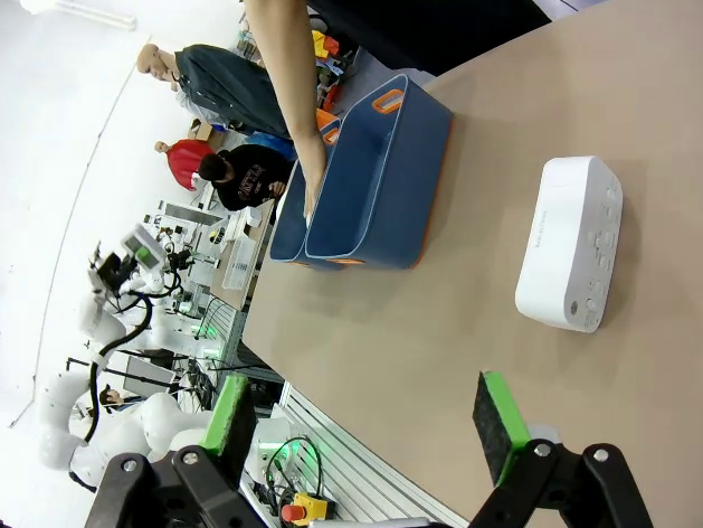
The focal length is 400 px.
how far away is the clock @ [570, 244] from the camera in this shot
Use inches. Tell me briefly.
The scene depth at the clock @ [570, 244] is 10.5 inches.
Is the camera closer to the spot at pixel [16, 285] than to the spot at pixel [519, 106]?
No
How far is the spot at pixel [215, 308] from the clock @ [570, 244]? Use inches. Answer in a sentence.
The segment joining the spot at pixel [215, 308] and the clock @ [570, 244] has a length of 99.2 inches.
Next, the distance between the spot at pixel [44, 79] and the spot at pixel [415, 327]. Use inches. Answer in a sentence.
In the real scene, the spot at pixel [44, 79] and the spot at pixel [415, 327] are separated by 203.7 inches, point to point.
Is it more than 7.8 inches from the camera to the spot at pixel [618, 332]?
Yes
